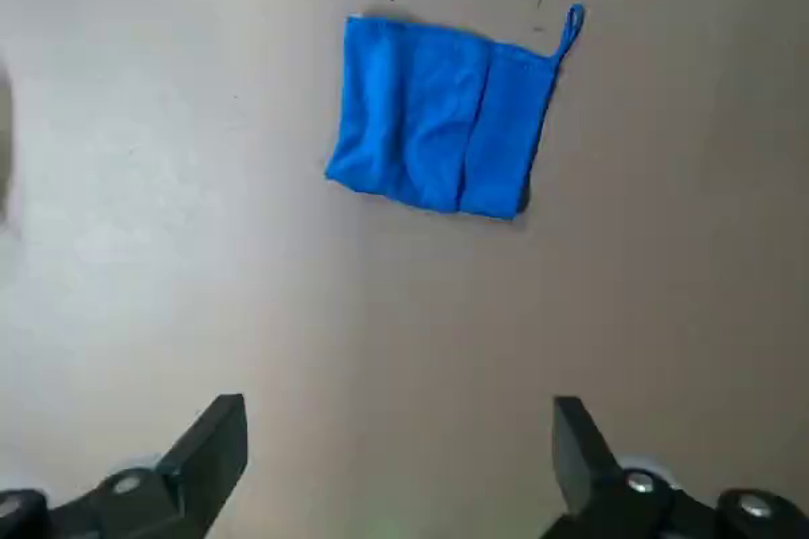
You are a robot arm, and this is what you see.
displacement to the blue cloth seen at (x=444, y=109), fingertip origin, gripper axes right 1.8 cm, up 11.3 cm, forward 29.6 cm
